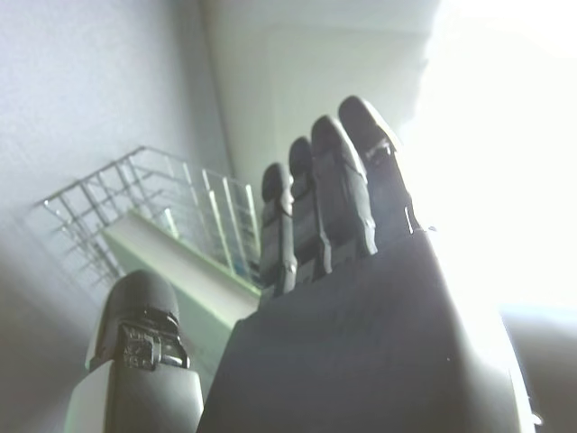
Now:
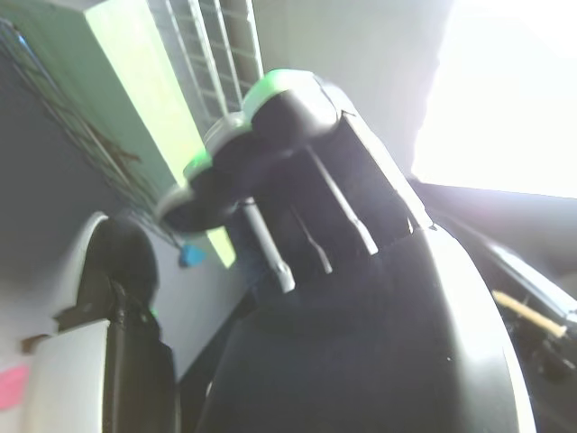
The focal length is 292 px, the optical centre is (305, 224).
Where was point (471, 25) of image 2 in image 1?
[414, 185]
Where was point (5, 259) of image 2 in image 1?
[37, 381]
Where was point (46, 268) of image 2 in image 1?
[66, 385]
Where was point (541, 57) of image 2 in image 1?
[469, 207]
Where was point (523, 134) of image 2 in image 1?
[468, 257]
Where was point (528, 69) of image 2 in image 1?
[462, 214]
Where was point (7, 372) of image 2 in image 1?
out of view
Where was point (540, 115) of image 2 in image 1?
[478, 245]
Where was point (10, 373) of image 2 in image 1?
out of view
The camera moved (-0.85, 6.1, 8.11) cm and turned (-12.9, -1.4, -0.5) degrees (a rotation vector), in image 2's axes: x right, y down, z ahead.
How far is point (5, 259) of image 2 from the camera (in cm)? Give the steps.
Match in image 1: (37, 381)
Lens distortion: too large to triangulate
Estimated depth ≈ 25.4 cm
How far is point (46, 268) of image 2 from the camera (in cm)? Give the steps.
Match in image 1: (66, 385)
Lens distortion: small
With the camera's turn undone = (66, 385) rotated by (12.9, 1.4, 0.5) degrees = (97, 304)
Shift in x = 97 - 46 = 51 px
Pixels from centre = 97 - 305 = -208 px
Depth = (focal length × move right - pixels from centre × move ahead) / shift = (292 × (-0.85) - (-208) × 8.11) / 51 = (-248.2 - (-1686.88)) / 51 = 1438.68 / 51 = 28.2 cm
